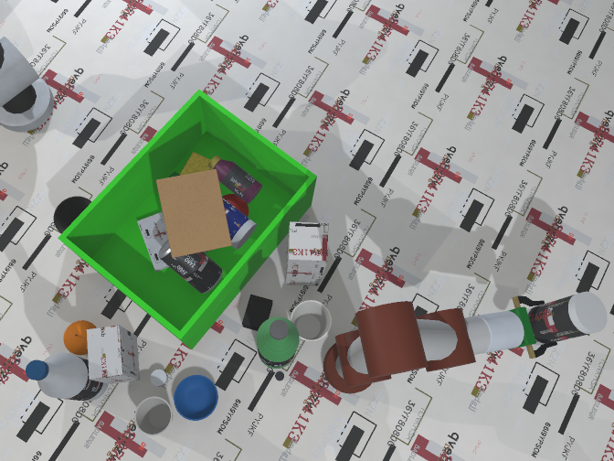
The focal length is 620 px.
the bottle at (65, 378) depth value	1.01 meters
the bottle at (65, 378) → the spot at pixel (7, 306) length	0.34 meters
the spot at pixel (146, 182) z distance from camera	1.28 meters
